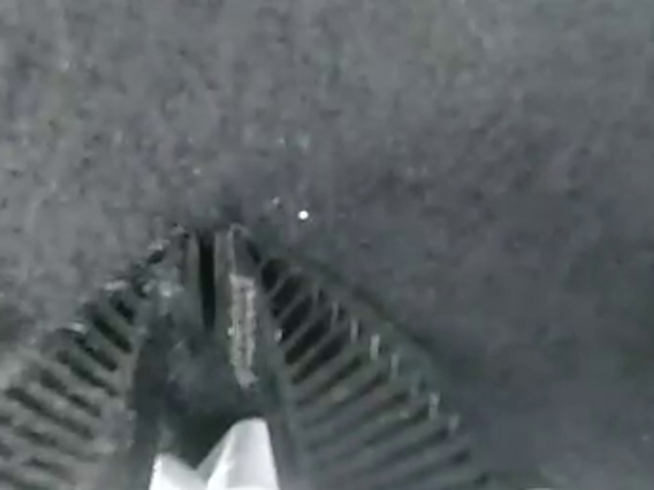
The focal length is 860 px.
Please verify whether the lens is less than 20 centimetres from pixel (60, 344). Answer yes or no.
yes

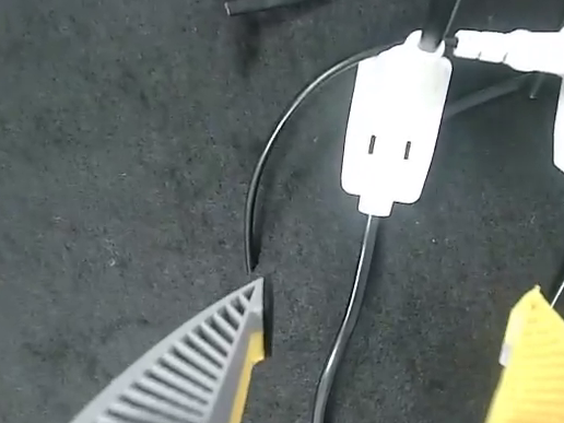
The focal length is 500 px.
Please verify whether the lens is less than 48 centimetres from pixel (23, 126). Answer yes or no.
yes

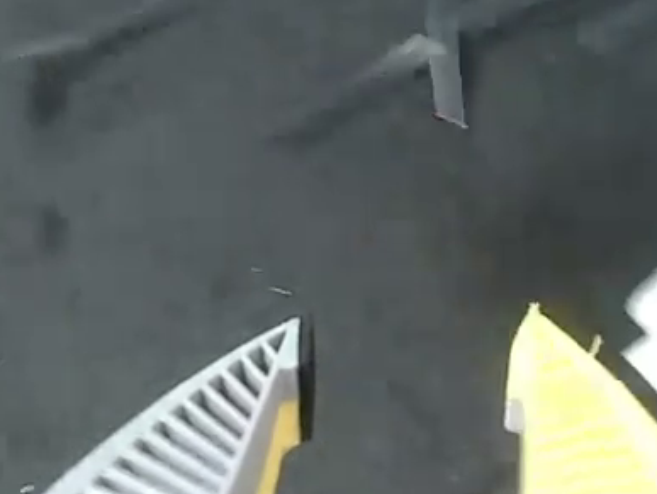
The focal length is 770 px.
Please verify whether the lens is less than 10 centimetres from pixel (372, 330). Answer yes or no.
no

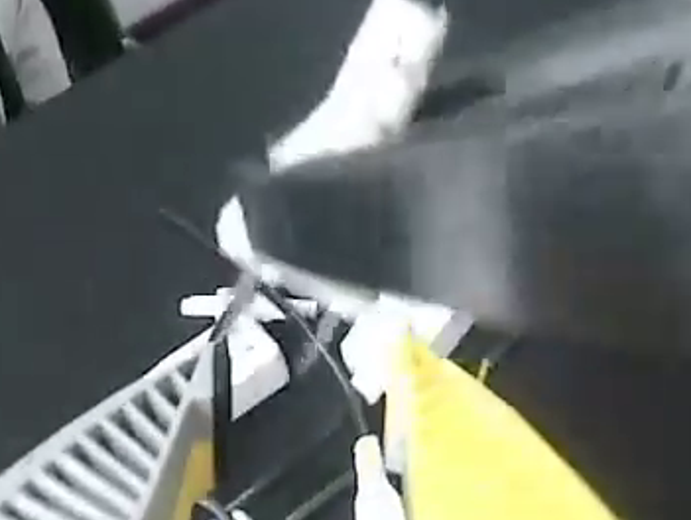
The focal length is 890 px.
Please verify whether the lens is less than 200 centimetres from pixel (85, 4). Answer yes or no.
yes

